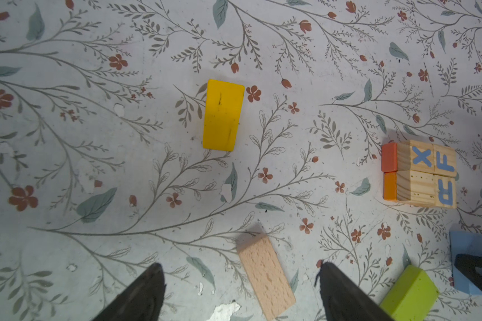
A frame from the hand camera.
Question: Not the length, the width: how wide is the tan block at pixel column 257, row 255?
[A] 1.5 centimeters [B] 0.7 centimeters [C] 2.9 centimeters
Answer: [C]

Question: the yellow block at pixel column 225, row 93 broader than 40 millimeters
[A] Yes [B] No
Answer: [B]

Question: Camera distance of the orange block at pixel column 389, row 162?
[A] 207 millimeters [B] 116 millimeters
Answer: [A]

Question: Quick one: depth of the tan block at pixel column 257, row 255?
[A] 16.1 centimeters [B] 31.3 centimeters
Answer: [A]

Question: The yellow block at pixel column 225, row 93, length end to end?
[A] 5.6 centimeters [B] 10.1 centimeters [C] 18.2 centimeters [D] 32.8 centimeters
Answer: [A]

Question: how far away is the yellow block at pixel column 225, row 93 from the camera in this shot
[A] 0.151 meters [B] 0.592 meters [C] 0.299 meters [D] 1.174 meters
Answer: [A]

